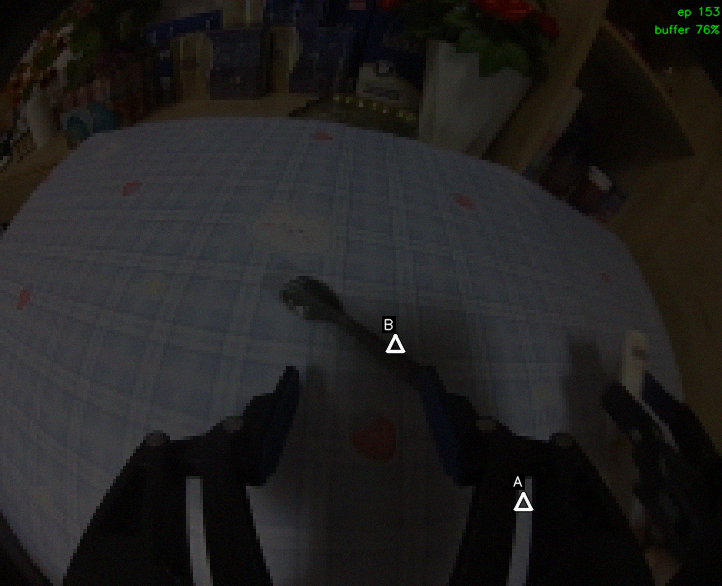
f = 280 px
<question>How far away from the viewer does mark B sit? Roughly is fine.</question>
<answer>Maybe 0.16 meters.</answer>
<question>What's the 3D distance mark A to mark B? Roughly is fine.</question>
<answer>About 0.14 meters.</answer>
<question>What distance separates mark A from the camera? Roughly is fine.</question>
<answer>Roughly 0.12 meters from the viewpoint.</answer>
